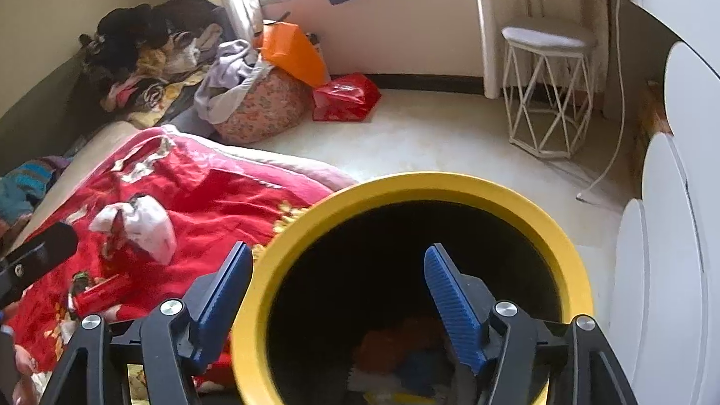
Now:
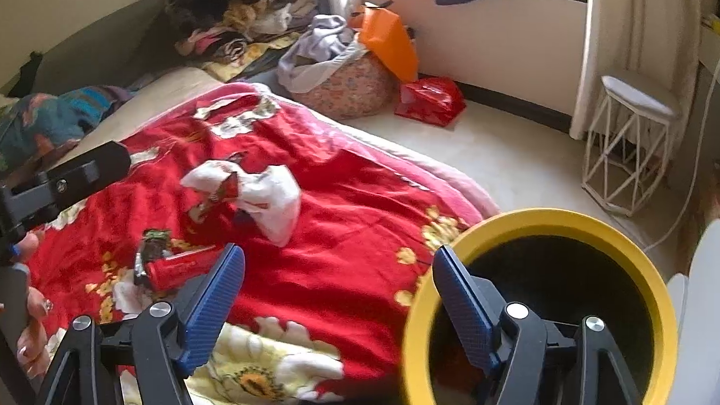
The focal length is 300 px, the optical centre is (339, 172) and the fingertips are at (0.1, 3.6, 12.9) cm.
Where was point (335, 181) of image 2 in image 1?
[211, 199]
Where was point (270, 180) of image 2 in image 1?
[138, 210]
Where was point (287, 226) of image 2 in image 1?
[162, 246]
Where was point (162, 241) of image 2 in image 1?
[84, 279]
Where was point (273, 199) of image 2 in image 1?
[143, 225]
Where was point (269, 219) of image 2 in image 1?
[144, 242]
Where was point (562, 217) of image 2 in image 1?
[407, 181]
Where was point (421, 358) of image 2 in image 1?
[249, 347]
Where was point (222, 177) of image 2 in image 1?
[113, 216]
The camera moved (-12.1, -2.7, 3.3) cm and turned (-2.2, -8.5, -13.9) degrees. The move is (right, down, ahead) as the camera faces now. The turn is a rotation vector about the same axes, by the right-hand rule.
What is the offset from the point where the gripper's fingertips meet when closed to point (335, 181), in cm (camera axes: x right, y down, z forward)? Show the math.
In image 1: (211, 199)
Lens distortion: too large to triangulate
Depth ≈ 39.2 cm
Right of the camera = (x - centre x) × depth / focal length = (335 - 339) × 39.2 / 300 = -0.5 cm
Down from the camera = (y - centre y) × depth / focal length = (181 - 172) × 39.2 / 300 = 1.2 cm
Offset = (right, down, depth) - fingertips = (-0.5, 1.2, 39.2) - (0.1, 3.6, 12.9) = (-0.6, -2.4, 26.3) cm
Between the fingers? no
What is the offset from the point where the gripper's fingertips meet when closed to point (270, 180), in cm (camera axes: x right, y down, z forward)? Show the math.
In image 1: (138, 210)
Lens distortion: too large to triangulate
Depth ≈ 28.7 cm
Right of the camera = (x - centre x) × depth / focal length = (270 - 339) × 28.7 / 300 = -6.6 cm
Down from the camera = (y - centre y) × depth / focal length = (180 - 172) × 28.7 / 300 = 0.8 cm
Offset = (right, down, depth) - fingertips = (-6.6, 0.8, 28.7) - (0.1, 3.6, 12.9) = (-6.7, -2.8, 15.8) cm
Between the fingers? no
